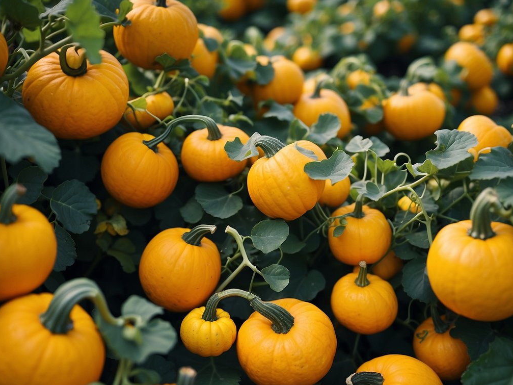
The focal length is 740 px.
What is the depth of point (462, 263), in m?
1.08
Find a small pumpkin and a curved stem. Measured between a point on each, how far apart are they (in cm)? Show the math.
Small pumpkin: pixel (480, 266), depth ≈ 106.9 cm
Curved stem: pixel (71, 300), depth ≈ 98.7 cm
Gap across the image ≈ 57.2 cm
Depth gap = 106.9 − 98.7 = 8.2 cm
Total distance = √(gap across the image² + depth gap²) = √(57.2² + 8.2²) = 57.8 cm
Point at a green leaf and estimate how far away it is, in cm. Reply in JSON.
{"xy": [2, 125], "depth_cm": 104.6}
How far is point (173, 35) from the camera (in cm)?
139.5
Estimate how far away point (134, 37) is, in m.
1.38
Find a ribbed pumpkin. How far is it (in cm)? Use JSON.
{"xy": [4, 249], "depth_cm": 101.7}
